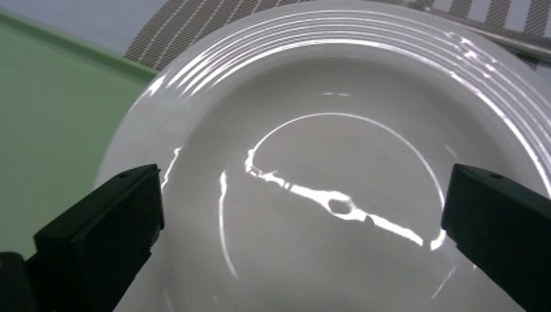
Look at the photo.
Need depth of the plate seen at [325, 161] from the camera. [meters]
0.149 meters
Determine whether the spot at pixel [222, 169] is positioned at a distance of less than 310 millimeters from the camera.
yes
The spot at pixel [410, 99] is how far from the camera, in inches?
5.7 inches
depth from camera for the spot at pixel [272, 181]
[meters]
0.146 meters
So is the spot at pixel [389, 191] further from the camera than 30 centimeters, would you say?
no
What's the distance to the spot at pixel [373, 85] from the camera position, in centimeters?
14.8 centimeters
